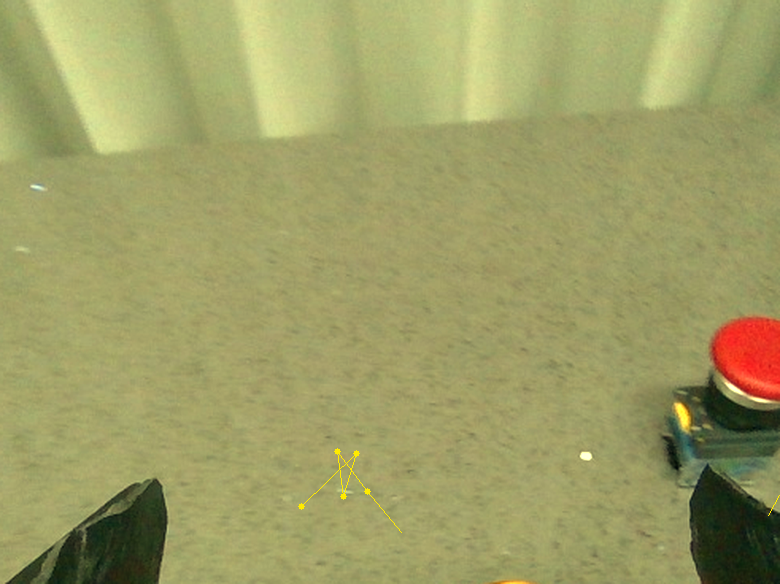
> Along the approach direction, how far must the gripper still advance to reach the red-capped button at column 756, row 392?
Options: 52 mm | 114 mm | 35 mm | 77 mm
114 mm
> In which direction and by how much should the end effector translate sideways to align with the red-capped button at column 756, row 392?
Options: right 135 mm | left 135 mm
right 135 mm
